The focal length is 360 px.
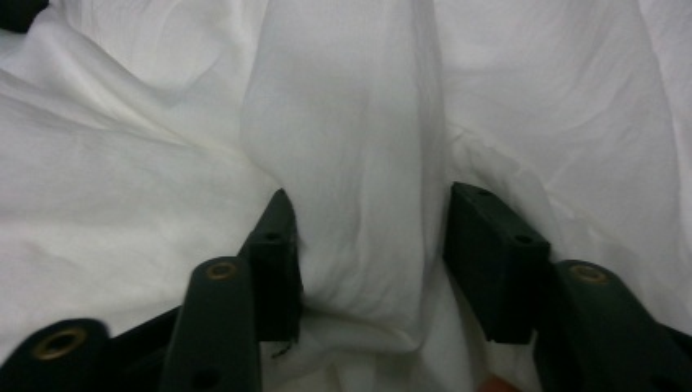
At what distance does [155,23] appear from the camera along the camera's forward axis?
6.64 inches

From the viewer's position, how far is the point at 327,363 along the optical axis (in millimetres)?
89

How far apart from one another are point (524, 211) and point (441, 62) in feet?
0.248

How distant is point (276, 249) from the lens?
7.4 centimetres

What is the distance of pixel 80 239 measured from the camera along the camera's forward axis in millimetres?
118

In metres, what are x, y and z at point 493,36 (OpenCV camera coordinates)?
(0.061, -0.066, 0.146)

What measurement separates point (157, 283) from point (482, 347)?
0.096 meters

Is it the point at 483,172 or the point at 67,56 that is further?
the point at 67,56

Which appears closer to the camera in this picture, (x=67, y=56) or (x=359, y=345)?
(x=359, y=345)

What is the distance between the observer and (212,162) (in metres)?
0.131

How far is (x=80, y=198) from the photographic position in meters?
0.122

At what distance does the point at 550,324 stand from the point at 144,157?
0.445 ft

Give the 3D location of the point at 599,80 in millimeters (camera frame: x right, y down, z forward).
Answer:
(93, -42, 129)

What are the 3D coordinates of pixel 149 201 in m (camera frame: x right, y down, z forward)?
(-0.067, 0.002, 0.121)

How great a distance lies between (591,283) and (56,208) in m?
0.155

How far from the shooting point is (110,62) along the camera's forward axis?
0.535 ft

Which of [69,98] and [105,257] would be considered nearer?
[105,257]

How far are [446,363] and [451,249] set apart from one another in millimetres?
28

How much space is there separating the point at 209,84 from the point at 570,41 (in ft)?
0.479

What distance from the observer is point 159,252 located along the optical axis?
115 millimetres

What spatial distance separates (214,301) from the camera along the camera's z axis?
0.061 meters
